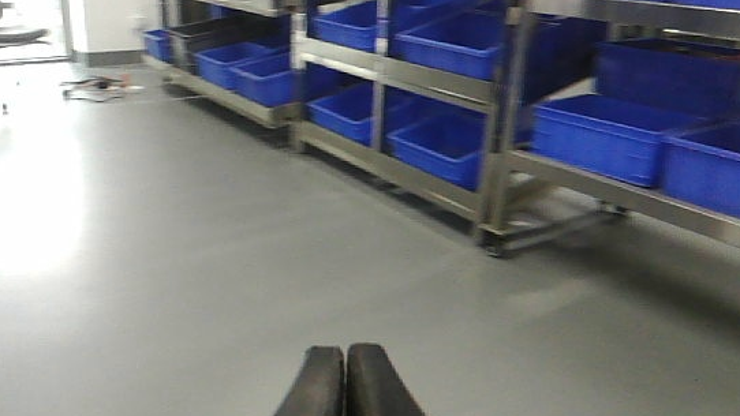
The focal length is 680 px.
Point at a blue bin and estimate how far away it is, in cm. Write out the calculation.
Location: (604, 135)
Endpoints: (535, 121), (662, 150)
Size in pixels = √((662 - 535)² + (150 - 121)²) = 130 px
Real size ≈ 40.9 cm
Distance from the camera = focal length × real size / size in pixels = 680 × 40.9 / 130 = 213.9 cm
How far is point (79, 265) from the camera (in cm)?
226.1
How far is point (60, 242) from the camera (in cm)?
242.5
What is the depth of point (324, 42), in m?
3.06
